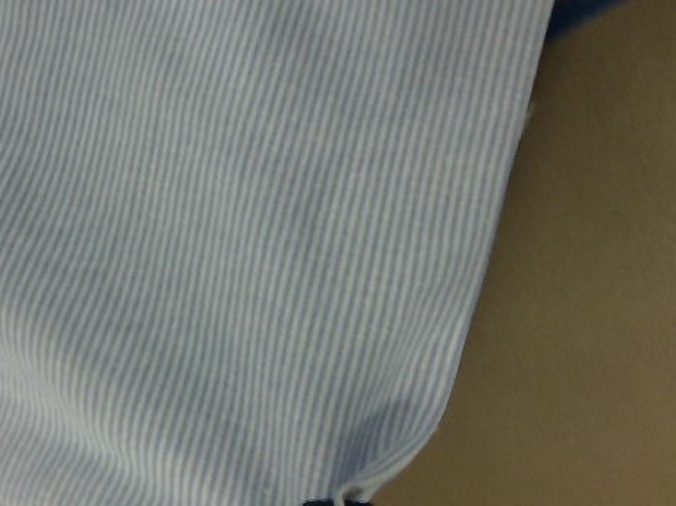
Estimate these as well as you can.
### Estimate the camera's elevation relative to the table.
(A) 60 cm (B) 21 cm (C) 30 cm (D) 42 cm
(B)

